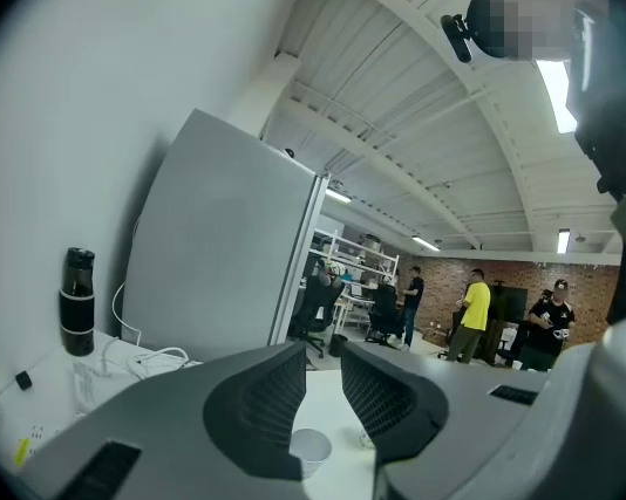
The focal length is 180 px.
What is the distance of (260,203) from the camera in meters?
0.575

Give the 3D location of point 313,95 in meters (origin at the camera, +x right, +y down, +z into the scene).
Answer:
(-0.020, -1.759, 1.646)

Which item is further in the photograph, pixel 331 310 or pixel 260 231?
pixel 331 310

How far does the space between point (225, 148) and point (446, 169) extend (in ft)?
9.060

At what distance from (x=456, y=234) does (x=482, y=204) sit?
61.73 inches

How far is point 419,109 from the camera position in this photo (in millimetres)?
1356

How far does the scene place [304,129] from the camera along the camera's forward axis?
2.256 metres

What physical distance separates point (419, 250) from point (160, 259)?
18.847 ft

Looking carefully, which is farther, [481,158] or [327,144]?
[327,144]

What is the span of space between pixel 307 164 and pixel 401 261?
4.314 meters

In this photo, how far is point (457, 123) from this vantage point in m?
1.281

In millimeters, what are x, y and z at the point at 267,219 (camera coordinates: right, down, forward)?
(-153, -103, 591)

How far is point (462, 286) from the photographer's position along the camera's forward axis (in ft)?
12.205

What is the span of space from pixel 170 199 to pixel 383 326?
10.577 ft

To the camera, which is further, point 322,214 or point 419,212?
point 322,214

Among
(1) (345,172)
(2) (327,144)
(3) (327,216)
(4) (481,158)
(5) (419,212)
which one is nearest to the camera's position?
(4) (481,158)

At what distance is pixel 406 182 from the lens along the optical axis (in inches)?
95.93

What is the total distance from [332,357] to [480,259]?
4.424 metres

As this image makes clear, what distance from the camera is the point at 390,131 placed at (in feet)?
5.926

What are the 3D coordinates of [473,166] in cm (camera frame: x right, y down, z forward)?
(211.1, -112.8, 171.5)

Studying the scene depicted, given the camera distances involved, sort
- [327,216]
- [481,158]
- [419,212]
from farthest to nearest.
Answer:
1. [327,216]
2. [419,212]
3. [481,158]

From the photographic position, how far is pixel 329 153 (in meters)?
2.669

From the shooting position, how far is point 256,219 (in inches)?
22.52
